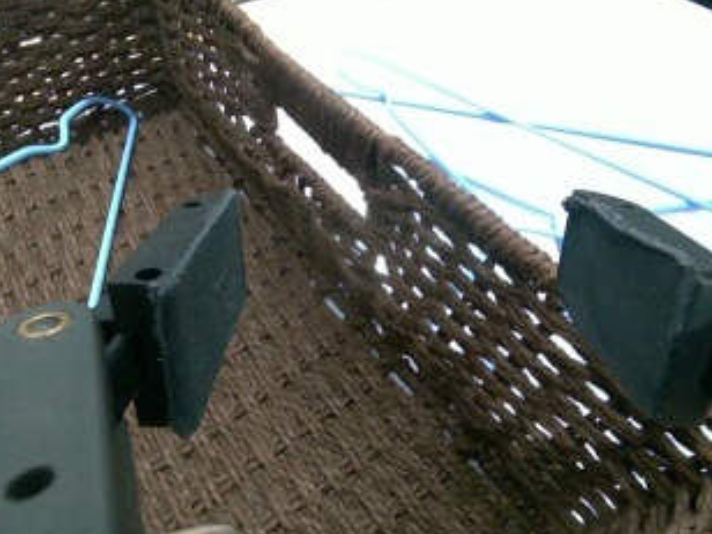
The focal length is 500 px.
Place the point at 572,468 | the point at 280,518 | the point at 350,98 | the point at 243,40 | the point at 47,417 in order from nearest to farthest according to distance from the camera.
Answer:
the point at 47,417 → the point at 572,468 → the point at 280,518 → the point at 243,40 → the point at 350,98

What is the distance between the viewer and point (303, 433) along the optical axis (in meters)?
0.22

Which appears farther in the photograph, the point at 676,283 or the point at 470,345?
the point at 470,345

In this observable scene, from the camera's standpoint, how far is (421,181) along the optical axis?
0.17 m

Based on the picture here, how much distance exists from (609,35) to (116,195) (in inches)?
18.05

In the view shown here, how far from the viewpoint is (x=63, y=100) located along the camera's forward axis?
0.33 metres

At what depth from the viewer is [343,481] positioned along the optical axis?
0.21 metres

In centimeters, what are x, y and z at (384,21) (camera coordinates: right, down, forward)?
(2.7, -22.8, 46.4)

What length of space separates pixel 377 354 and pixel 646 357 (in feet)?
0.57

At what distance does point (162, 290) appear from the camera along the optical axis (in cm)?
7.7

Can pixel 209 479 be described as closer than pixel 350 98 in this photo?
Yes

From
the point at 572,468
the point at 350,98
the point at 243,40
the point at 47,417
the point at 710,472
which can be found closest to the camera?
the point at 47,417

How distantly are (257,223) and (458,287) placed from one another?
156mm

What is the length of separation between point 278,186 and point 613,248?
190 mm

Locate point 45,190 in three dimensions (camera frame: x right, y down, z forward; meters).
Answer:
(-0.187, -0.046, 0.305)

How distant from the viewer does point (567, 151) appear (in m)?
0.36

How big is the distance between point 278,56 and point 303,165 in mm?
51

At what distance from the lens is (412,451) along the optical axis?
0.721ft

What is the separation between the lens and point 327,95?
0.20m

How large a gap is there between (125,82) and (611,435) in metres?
0.35

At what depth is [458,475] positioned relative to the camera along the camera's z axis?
21.4cm

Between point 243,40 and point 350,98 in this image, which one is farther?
point 350,98

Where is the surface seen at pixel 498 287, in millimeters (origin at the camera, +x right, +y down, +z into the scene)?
(47, 7, 163)
